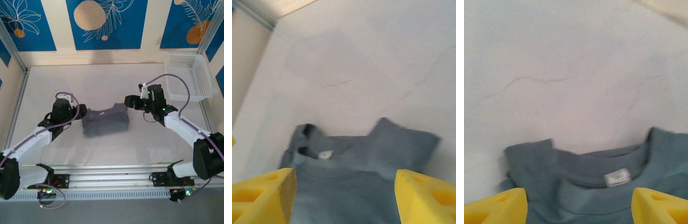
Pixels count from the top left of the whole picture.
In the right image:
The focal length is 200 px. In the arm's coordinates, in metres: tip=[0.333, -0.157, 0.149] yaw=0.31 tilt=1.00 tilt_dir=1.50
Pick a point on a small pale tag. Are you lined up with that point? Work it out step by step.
Small pale tag: at (617, 177)
Spot straight below the gripper: (513, 209)
Offset right in the picture ~ 0.101 m
Offset up in the picture ~ 0.033 m
Picture right, in the arm's axes = (cos(yaw), sin(yaw)) = (cos(0.31), sin(0.31)) = (0.952, 0.305)
Picture up, in the arm's axes = (-sin(yaw), cos(yaw)) = (-0.305, 0.952)
Move = offset right * picture right + offset up * picture up = 0.101 * (0.952, 0.305) + 0.033 * (-0.305, 0.952) = (0.086, 0.062) m
Target = tip + move = (0.333, -0.157) + (0.086, 0.062) = (0.419, -0.095) m
Length of the move = sqrt(0.086**2 + 0.062**2) = 0.106 m
Lined up (within 0.02 m)? 0.106 >= 0.02, so no
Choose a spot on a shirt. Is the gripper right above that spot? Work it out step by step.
Shirt: at (586, 205)
Spot straight below the gripper: (513, 209)
Offset right in the picture ~ 0.060 m
Offset up in the picture ~ 0.004 m
Picture right, in the arm's axes = (cos(yaw), sin(yaw)) = (cos(0.31), sin(0.31)) = (0.952, 0.305)
Picture up, in the arm's axes = (-sin(yaw), cos(yaw)) = (-0.305, 0.952)
Move = offset right * picture right + offset up * picture up = 0.060 * (0.952, 0.305) + 0.004 * (-0.305, 0.952) = (0.056, 0.022) m
Target = tip + move = (0.333, -0.157) + (0.056, 0.022) = (0.389, -0.135) m
Length of the move = sqrt(0.056**2 + 0.022**2) = 0.060 m
Lined up (within 0.02 m)? 0.060 >= 0.02, so no
